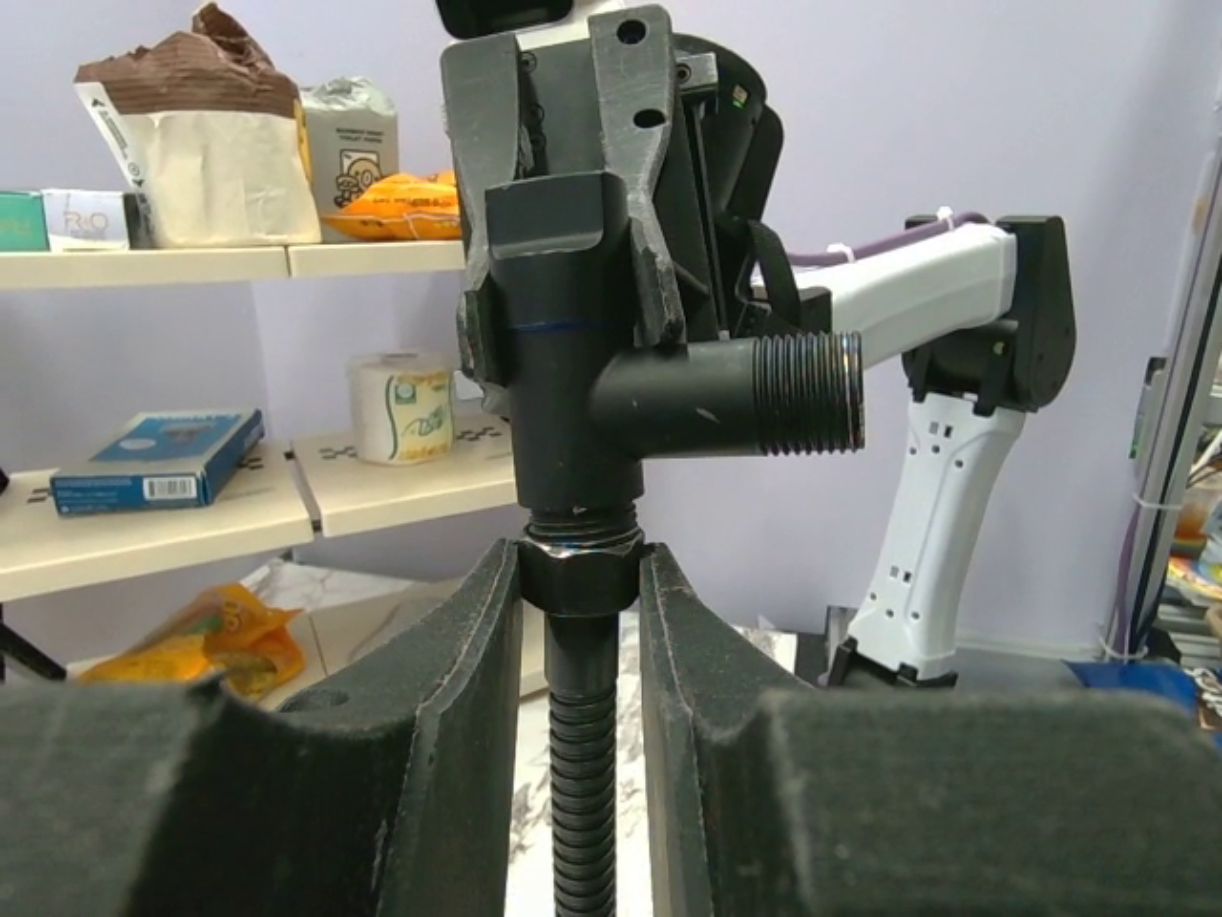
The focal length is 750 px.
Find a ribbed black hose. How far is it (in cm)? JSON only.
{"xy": [583, 721], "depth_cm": 14.6}
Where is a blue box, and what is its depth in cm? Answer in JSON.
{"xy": [172, 459], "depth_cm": 62.5}
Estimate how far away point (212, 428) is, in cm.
70.6
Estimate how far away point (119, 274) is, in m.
0.475
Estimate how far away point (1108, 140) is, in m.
0.661
